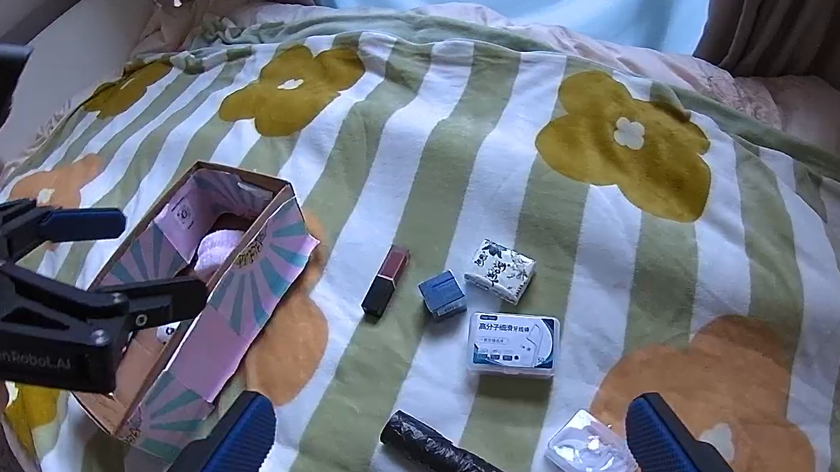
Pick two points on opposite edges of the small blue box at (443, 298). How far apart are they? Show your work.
Real size ≈ 4.3 cm
Edge pixels: (434, 276), (451, 314)
Apparent size = √((451 - 434)² + (314 - 276)²) = 42 px
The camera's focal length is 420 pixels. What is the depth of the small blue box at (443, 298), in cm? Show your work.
Distance from the camera = focal length · real size / apparent size = 420 · 4.3 / 42 = 43.0 cm
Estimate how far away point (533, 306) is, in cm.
41.5
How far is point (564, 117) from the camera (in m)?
0.531
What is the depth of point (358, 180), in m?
0.513
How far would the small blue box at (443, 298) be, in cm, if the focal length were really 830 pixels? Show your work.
Distance from the camera = focal length · real size / apparent size = 830 · 4.3 / 42 = 85.0 cm
